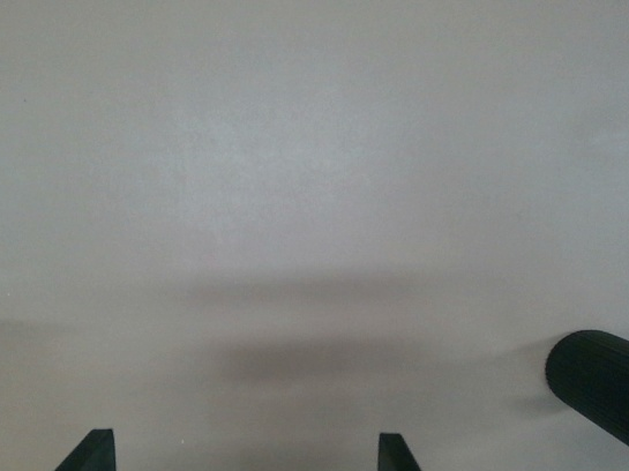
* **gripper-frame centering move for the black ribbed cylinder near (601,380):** right: 33.0 centimetres, down: 7.1 centimetres
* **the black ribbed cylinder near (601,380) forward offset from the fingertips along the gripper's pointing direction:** 26.2 centimetres
